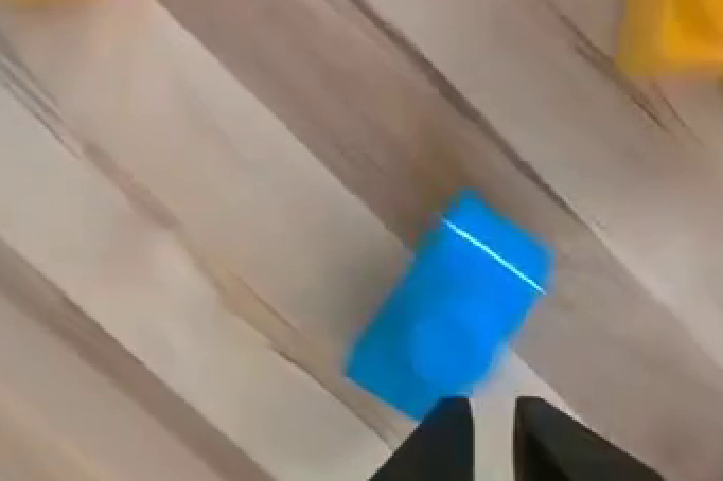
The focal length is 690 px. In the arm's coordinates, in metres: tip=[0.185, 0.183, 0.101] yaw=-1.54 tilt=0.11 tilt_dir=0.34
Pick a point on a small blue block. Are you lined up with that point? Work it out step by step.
Small blue block: pixel (448, 323)
Spot straight below the gripper: (485, 309)
Gap right in the picture ≈ -0.009 m
Gap up in the picture ≈ -0.004 m
Picture right, in the arm's axes = (cos(yaw), sin(yaw)) = (cos(-1.54), sin(-1.54)) = (0.031, -1.000)
Picture up, in the arm's axes = (-sin(yaw), cos(yaw)) = (1.000, 0.031)
Move = gap right × picture right + gap up × picture up = -0.009 × (0.031, -1.000) + (-0.004) × (1.000, 0.031) = (-0.004, 0.009) m
New position = tip + move = (0.185, 0.183) + (-0.004, 0.009) = (0.181, 0.192) m
Length of the move = √((-0.004)² + 0.009²) = 0.010 m
Lined up (within 0.02 m)? 0.010 < 0.02, so yes
